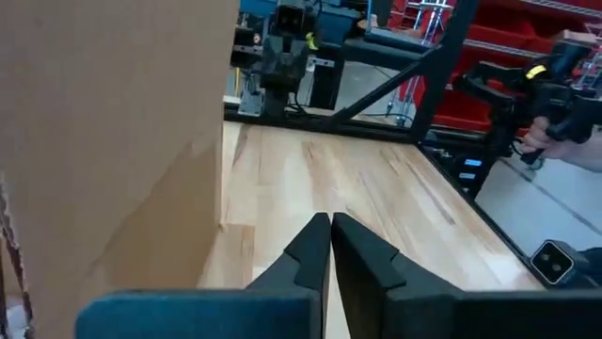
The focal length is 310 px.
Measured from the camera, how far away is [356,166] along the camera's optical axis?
61.0 cm

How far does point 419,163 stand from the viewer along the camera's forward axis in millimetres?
673

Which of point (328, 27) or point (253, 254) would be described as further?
point (328, 27)

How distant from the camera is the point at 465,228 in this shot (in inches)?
19.18

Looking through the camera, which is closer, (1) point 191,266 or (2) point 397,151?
(1) point 191,266

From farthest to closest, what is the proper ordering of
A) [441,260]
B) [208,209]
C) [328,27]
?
[328,27] → [441,260] → [208,209]

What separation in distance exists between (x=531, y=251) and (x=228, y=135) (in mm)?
560

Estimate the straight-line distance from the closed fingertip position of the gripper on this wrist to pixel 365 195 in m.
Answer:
0.421

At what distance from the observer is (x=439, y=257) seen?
0.415 meters

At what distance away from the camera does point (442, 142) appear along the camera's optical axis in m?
0.795

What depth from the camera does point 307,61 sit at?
0.526 m

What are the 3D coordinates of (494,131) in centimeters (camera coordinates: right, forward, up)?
(50.3, 79.7, 11.0)

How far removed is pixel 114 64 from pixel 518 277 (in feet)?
1.641

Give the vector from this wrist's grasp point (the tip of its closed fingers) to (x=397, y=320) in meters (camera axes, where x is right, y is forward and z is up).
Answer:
(0.006, -0.057, -0.006)

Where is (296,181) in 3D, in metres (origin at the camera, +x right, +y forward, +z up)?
(-0.012, 0.520, -0.014)

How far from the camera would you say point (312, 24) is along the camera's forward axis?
0.510 m

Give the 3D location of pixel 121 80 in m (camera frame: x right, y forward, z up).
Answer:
(-0.075, 0.125, 0.038)

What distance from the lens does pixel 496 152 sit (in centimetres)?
79.9

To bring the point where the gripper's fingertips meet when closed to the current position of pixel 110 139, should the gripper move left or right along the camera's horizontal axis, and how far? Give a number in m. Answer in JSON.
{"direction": "left", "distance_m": 0.090}

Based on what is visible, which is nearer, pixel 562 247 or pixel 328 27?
pixel 562 247

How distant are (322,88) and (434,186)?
1.967 ft

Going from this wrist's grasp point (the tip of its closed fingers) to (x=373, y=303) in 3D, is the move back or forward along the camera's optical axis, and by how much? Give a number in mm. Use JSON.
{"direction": "back", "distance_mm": 46}

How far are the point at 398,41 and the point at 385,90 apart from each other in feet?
1.310

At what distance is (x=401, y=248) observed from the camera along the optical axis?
418 millimetres

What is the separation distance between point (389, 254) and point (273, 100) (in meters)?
0.655

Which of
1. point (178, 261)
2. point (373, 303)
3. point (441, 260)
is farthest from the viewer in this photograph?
point (441, 260)

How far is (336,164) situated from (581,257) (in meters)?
0.382
